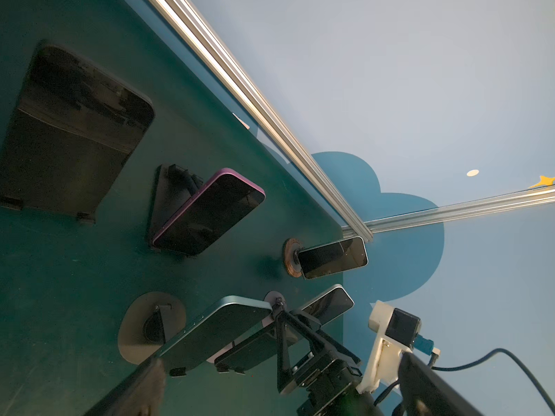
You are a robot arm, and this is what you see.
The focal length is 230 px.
The range from the camera to the surface at (373, 231) is eighty-two centimetres.
The range from the camera to the surface at (336, 105) is forty-seven centimetres.
The range from the camera to the surface at (220, 360) is thirty centimetres.
The range from the camera to the surface at (149, 72) is thirty-seven centimetres.
